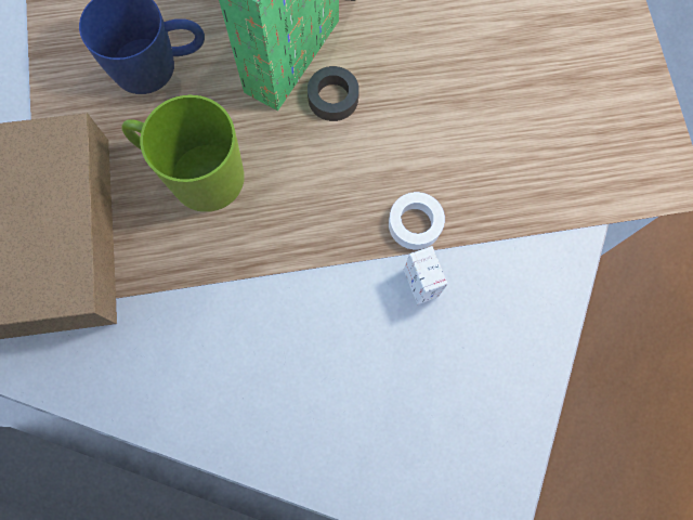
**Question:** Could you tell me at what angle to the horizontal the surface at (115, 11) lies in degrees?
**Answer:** Approximately 87 degrees

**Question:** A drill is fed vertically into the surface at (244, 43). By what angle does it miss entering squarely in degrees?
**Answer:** Approximately 90 degrees

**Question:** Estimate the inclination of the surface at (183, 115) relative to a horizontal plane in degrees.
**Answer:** Approximately 87 degrees

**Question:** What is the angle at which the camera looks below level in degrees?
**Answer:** Approximately 75 degrees

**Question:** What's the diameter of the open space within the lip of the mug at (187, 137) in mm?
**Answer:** Approximately 78 millimeters

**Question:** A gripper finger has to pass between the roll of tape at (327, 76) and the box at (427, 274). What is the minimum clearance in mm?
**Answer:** Approximately 170 millimeters

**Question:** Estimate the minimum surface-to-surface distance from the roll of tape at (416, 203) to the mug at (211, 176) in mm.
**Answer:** Approximately 149 millimeters

